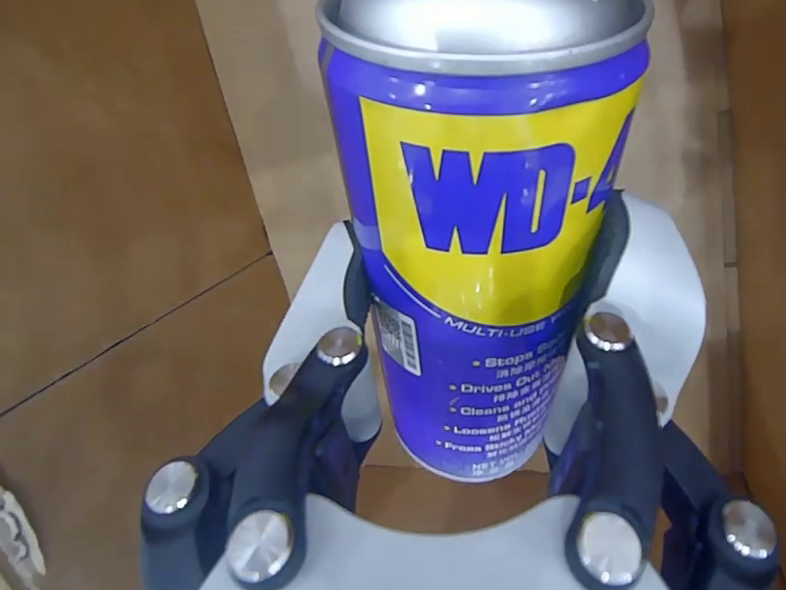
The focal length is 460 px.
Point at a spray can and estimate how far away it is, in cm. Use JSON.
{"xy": [482, 56], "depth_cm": 6.8}
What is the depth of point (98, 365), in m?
0.153
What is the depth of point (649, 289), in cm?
8.6
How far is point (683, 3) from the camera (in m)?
0.168
